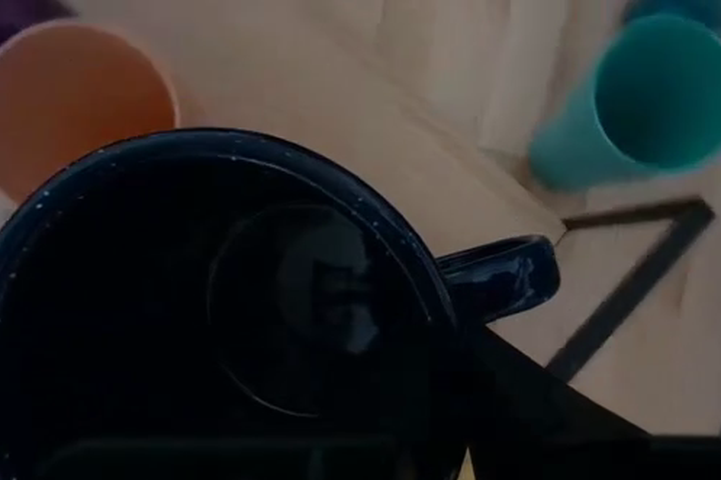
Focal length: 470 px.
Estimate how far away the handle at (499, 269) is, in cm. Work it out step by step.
Physical size ≈ 1.8 cm
Edges: (492, 242), (511, 314)
Size in the image = √((511 - 492)² + (314 - 242)²) = 74 px
Depth = focal length × physical size / size in the image = 470 × 1.8 / 74 = 11.4 cm
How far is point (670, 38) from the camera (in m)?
0.235
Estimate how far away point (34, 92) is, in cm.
18.0
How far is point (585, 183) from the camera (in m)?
0.305
